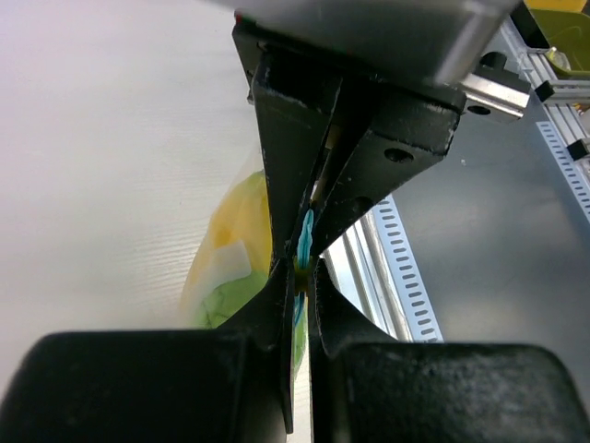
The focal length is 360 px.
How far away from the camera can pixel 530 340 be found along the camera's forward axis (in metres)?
0.452

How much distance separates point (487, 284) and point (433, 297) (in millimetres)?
88

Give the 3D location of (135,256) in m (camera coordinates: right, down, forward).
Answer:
(-0.162, 0.034, 0.354)

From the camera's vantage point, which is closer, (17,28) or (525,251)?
(17,28)

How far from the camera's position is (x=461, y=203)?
506 mm

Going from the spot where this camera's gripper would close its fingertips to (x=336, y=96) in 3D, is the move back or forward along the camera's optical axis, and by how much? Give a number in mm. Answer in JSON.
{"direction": "back", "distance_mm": 60}

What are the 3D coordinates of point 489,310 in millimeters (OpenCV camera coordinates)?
(241, 112, 453)

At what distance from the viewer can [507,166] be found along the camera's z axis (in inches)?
22.15

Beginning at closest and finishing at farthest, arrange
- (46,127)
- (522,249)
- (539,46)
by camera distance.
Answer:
(46,127)
(522,249)
(539,46)

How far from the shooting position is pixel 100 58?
427mm

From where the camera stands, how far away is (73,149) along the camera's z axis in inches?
14.78

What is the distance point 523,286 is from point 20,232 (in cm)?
58.6

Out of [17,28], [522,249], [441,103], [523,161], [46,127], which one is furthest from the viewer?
[523,161]

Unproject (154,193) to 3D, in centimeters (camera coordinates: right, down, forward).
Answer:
(-15.5, -3.1, 38.4)

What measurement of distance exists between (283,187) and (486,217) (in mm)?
467

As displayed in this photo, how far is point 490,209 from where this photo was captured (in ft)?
1.697

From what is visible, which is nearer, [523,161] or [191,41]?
[191,41]

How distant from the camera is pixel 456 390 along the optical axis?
31mm

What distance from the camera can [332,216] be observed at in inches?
5.31

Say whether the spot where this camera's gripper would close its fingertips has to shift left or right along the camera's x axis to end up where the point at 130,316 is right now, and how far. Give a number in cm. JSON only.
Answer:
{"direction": "left", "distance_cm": 15.8}

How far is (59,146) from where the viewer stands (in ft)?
1.221

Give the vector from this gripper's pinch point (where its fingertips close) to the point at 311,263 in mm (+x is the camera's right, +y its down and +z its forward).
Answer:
(3, -3, -12)

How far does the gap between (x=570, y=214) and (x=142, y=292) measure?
62.6 cm

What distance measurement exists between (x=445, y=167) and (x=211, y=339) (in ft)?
1.784

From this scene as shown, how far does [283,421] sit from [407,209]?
43.3 centimetres

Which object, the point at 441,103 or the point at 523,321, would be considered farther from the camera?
the point at 523,321

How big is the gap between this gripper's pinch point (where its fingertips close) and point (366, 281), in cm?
28.4
